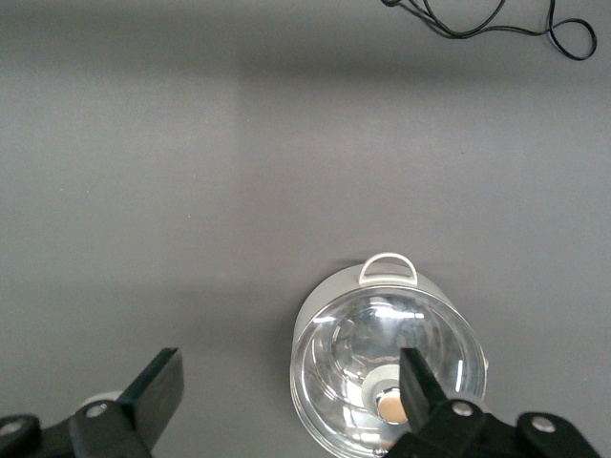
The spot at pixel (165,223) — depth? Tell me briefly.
Looking through the camera, the spot at pixel (165,223) is about 571 millimeters away.
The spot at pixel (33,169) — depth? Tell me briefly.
Looking through the camera, the spot at pixel (33,169) is about 569 millimeters away.
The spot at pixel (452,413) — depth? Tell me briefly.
Looking through the camera, the spot at pixel (452,413) is about 105 millimeters away.
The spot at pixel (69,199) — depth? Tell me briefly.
Looking through the camera, the spot at pixel (69,199) is about 572 millimeters away.
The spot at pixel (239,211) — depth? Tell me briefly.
Looking through the camera, the spot at pixel (239,211) is about 566 millimeters away.
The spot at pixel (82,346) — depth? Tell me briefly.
Looking through the camera, the spot at pixel (82,346) is about 599 millimeters away.
